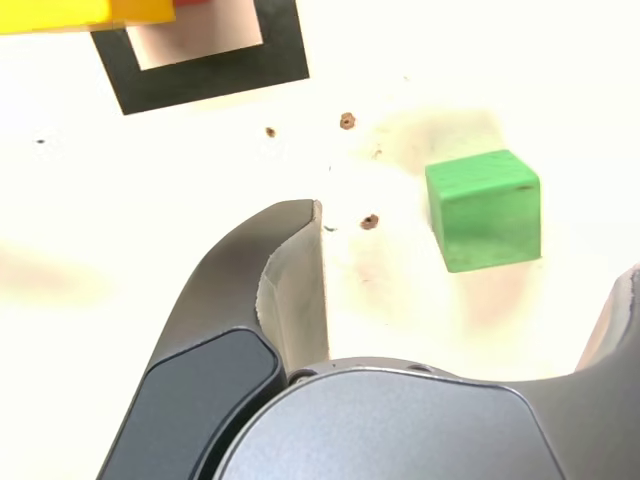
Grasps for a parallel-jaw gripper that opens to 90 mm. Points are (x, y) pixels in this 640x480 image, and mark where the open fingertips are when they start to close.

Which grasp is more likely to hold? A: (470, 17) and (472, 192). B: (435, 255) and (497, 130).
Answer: B

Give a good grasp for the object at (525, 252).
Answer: [[403, 213], [546, 186]]

